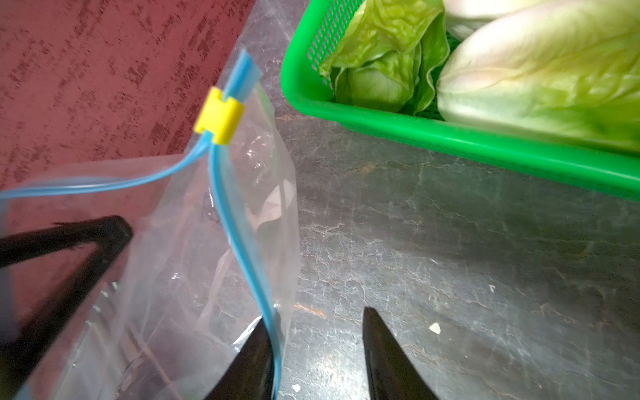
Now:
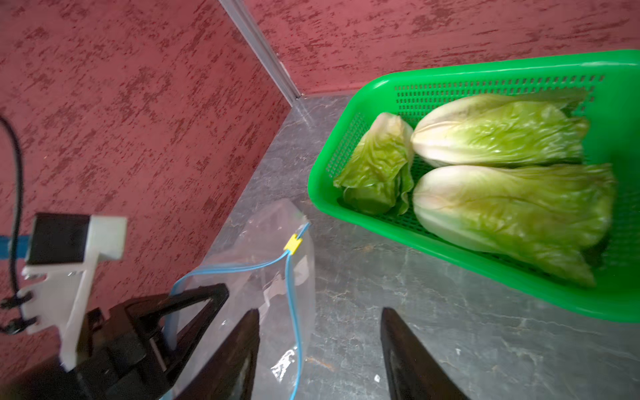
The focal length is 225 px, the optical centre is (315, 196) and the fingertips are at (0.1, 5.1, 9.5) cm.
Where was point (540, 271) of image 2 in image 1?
out of view
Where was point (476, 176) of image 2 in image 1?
[570, 12]
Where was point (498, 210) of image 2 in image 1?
[625, 60]
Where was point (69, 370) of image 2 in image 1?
out of view
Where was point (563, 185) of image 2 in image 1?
out of view
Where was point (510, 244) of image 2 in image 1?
[630, 119]
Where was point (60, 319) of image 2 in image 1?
out of view
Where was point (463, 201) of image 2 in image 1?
[541, 62]
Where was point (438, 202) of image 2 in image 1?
[490, 76]
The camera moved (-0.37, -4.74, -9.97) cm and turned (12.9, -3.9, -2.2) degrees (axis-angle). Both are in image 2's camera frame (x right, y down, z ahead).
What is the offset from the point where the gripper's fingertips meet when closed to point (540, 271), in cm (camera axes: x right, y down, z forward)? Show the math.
Match in image 1: out of view, so can't triangulate
Depth by eye ≈ 20.9 cm
Right of the camera ≈ 21.0 cm
Down from the camera ≈ 6.6 cm
From the fingertips = (right, down, depth) − fingertips = (21.0, 6.6, 20.9) − (0.1, 5.1, 9.5) = (20.9, 1.5, 11.4) cm
Is that point where the fingertips would close? no
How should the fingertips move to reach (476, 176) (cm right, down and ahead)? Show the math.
Match in image 1: (570, 12)
Lens distortion: small
Corrected for the turn = (570, 12) rotated by (-12.9, 3.9, 2.2) degrees = (573, 83)
Disparity in x = 573 − 476 = 97 px
Pixels from centre = 573 − 315 = 258 px
Depth = (focal length × move right − pixels from centre × move ahead) / disparity = (225 × (-0.37) − 258 × (-9.97)) / 97 = (-83.25 − (-2572.26)) / 97 = 2489.01 / 97 = 25.7 cm
Right of the camera ≈ 18.4 cm
Down from the camera ≈ -2.1 cm
From the fingertips = (right, down, depth) − fingertips = (18.4, -2.1, 25.7) − (0.1, 5.1, 9.5) = (18.3, -7.2, 16.2) cm
Is that point where the fingertips would close? no
